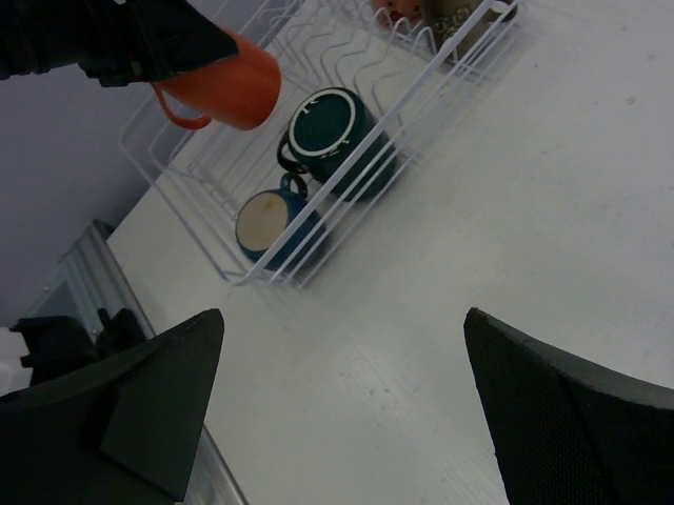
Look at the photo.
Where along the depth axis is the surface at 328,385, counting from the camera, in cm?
Looks like 41.6 cm.
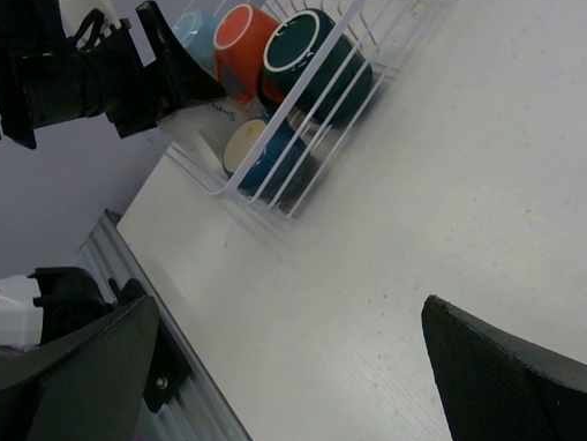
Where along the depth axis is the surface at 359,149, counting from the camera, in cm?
Looks like 47.9 cm.
